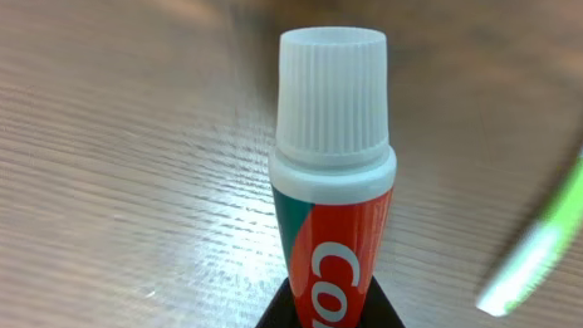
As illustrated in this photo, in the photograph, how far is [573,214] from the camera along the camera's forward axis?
0.171m

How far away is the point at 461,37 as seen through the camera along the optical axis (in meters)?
0.154

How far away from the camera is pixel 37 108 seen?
0.566ft

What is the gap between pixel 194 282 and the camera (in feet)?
0.623

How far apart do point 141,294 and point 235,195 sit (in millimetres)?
67

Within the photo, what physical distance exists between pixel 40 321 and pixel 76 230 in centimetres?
5.1

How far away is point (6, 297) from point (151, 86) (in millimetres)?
123

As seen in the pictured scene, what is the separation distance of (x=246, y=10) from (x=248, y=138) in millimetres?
51

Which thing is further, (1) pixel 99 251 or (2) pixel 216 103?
(1) pixel 99 251

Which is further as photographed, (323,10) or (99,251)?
(99,251)

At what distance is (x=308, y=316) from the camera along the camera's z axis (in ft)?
0.229

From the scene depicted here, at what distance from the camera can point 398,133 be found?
16.6cm

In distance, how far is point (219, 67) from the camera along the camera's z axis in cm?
16.4

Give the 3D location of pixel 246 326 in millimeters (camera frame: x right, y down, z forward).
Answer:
(-20, 76, 194)

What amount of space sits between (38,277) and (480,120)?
207mm

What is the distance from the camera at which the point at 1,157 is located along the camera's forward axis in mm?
179

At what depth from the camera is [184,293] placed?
19.2cm

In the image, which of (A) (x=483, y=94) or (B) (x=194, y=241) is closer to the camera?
(A) (x=483, y=94)

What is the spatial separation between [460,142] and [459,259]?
0.176 ft

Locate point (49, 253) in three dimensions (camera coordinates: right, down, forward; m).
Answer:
(-0.108, 0.040, 0.190)

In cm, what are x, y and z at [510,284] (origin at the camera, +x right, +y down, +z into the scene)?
(10.0, 5.5, 18.1)
